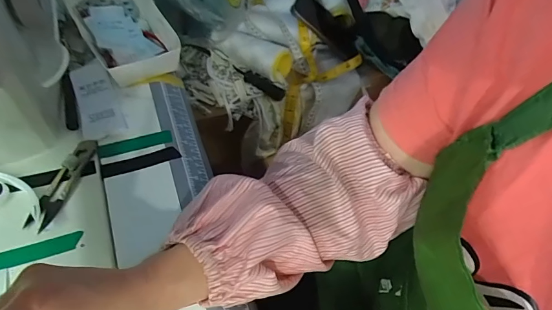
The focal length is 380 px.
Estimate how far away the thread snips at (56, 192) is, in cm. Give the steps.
Edge pixels: (97, 142), (37, 231)
True size ≈ 10.4 cm
Size in the image = sqrt((97 - 37)^2 + (231 - 142)^2) = 107 px
Depth = focal length * true size / size in the image = 380 * 10.4 / 107 = 36.9 cm
